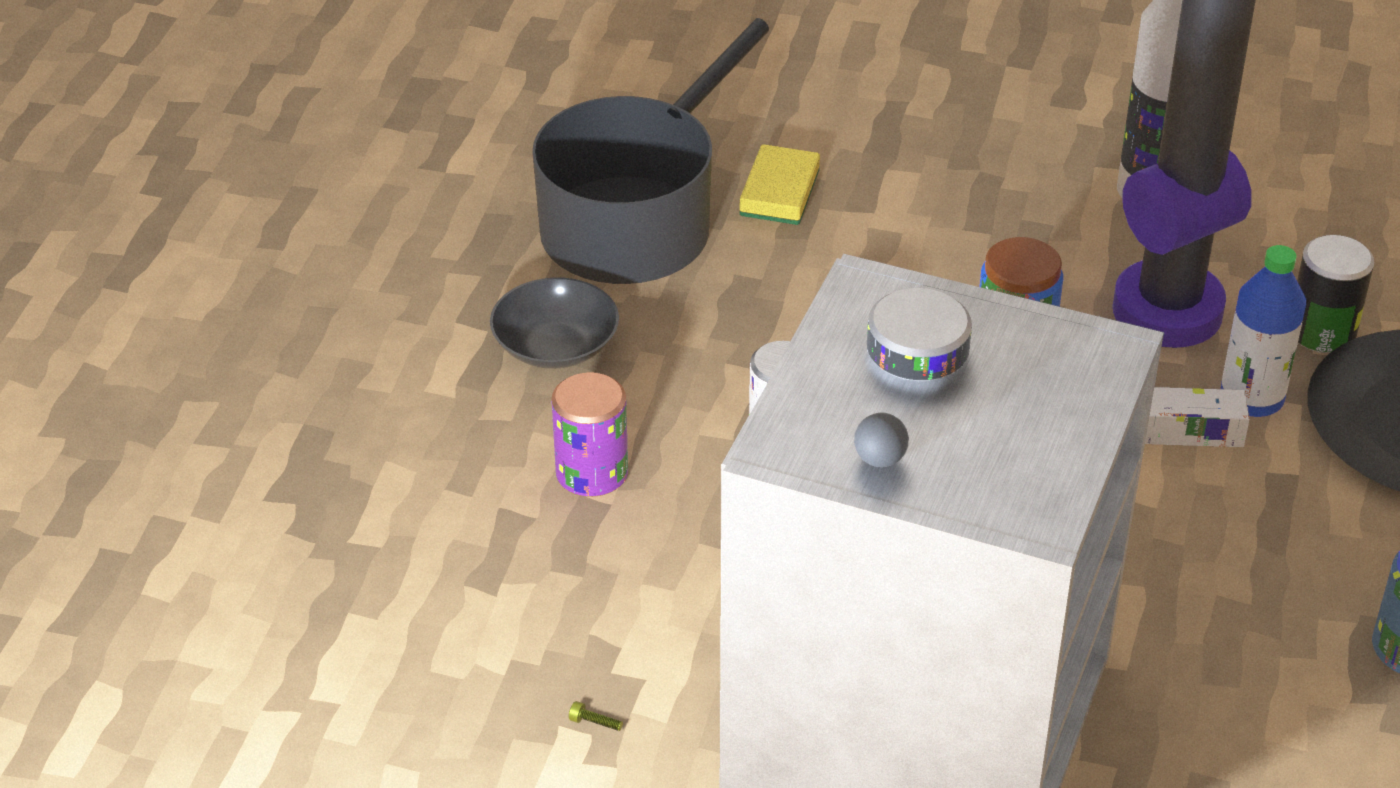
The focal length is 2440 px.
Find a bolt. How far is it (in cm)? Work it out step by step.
Location: (592, 717)
Opposite edges: (570, 709), (621, 726)
Apparent size = √((621 − 570)² + (726 − 709)²) = 54 px
Physical size ≈ 5.0 cm
Depth = focal length × physical size / apparent size = 2440 × 5.0 / 54 = 225.9 cm
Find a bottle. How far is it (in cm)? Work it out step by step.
Location: (1265, 334)
Opposite edges: (1233, 323), (1298, 337)
Apparent size = √((1298 − 1233)² + (337 − 323)²) = 66 px
Physical size ≈ 6.7 cm
Depth = focal length × physical size / apparent size = 2440 × 6.7 / 66 = 247.7 cm
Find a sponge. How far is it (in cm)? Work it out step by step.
Location: (779, 184)
Opposite edges: (747, 179), (811, 189)
Apparent size = √((811 − 747)² + (189 − 179)²) = 65 px
Physical size ≈ 7.5 cm
Depth = focal length × physical size / apparent size = 2440 × 7.5 / 65 = 281.5 cm
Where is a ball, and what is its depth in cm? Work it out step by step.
Location: (881, 439)
Opposite edges: (854, 439), (908, 439)
Apparent size = 908 − 854 = 54 px
Physical size ≈ 4.2 cm
Depth = focal length × physical size / apparent size = 2440 × 4.2 / 54 = 189.8 cm
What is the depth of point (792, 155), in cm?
284.8
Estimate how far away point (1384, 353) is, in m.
2.612
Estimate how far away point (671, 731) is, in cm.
224.5
